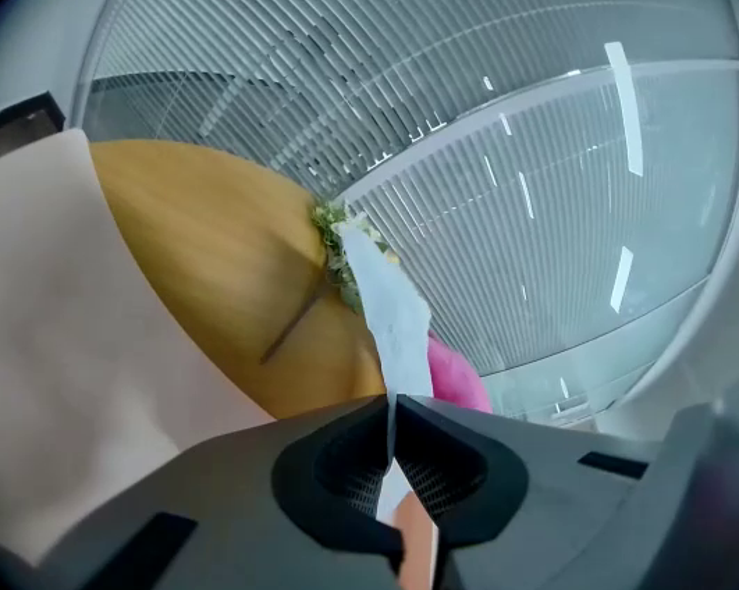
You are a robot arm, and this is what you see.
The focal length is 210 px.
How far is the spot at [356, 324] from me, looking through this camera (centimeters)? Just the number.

36.8

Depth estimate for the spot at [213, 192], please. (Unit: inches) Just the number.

8.5

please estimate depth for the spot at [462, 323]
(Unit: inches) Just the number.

31.0

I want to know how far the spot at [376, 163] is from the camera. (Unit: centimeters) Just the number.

45.4

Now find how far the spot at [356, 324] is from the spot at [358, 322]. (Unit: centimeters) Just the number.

0.7

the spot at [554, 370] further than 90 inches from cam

Nope.

